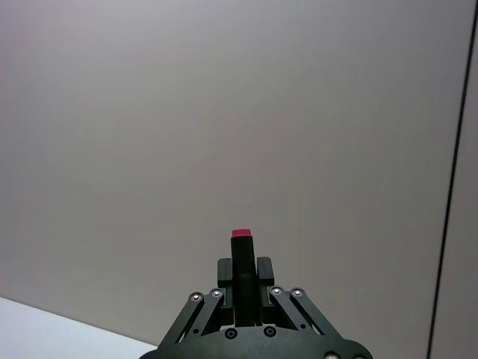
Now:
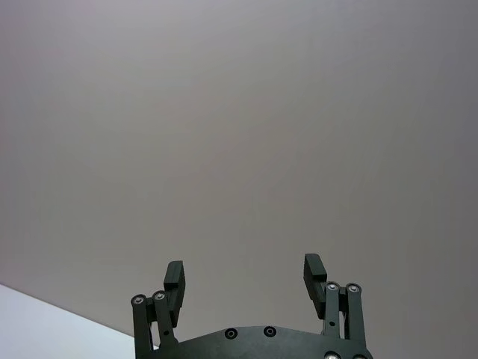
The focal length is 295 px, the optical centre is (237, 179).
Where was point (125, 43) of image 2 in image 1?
[61, 41]
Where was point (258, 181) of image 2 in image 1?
[201, 172]
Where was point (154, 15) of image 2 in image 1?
[87, 14]
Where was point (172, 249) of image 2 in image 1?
[130, 236]
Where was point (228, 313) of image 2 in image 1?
[186, 286]
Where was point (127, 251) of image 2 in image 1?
[88, 241]
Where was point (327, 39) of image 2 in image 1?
[251, 44]
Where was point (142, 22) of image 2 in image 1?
[76, 20]
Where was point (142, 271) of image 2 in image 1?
[104, 258]
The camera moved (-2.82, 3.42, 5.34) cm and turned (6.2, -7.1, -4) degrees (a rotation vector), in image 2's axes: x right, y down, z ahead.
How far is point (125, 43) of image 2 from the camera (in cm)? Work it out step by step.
Match in image 1: (61, 41)
Lens distortion: small
Corrected for the turn = (61, 41) rotated by (-6.2, 7.1, 4) degrees = (121, 76)
Disparity in y = 76 - 43 = 33 px
Pixels from centre = 76 - 179 = -103 px
Depth = (focal length × move down - pixels from centre × move ahead) / disparity = (295 × 3.42 - (-103) × 5.34) / 33 = (1008.9 - (-550.02)) / 33 = 1558.92 / 33 = 47.2 cm
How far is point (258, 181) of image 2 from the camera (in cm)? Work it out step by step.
Match in image 1: (201, 172)
Lens distortion: small
Corrected for the turn = (201, 172) rotated by (-6.2, 7.1, 4) degrees = (237, 203)
Disparity in y = 203 - 181 = 22 px
Pixels from centre = 203 - 179 = 24 px
Depth = (focal length × move down - pixels from centre × move ahead) / disparity = (295 × 3.42 - 24 × 5.34) / 22 = (1008.9 - 128.16) / 22 = 880.74 / 22 = 40.0 cm
